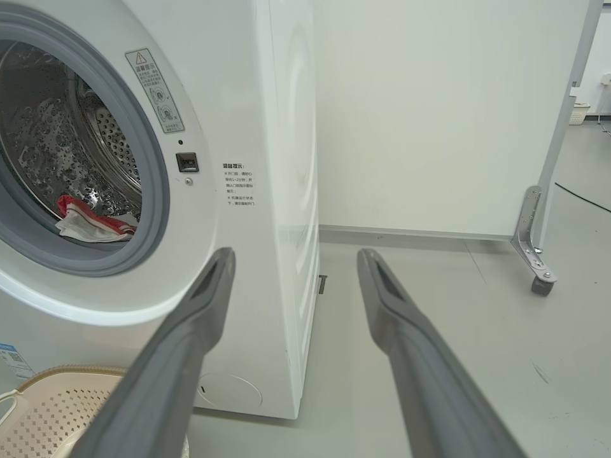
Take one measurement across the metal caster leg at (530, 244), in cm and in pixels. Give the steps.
Real size ≈ 25.0 cm
Opposite edges: (523, 201), (539, 294)
Apparent size = √((539 - 523)² + (294 - 201)²) = 94 px
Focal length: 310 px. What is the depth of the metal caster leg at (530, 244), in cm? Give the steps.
Depth = focal length × real size / apparent size = 310 × 25.0 / 94 = 82.4 cm
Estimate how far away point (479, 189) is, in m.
0.83
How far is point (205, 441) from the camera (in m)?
0.52
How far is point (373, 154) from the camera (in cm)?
83.1
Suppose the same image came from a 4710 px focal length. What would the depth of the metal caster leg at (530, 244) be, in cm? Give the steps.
Depth = focal length × real size / apparent size = 4710 × 25.0 / 94 = 1252.7 cm
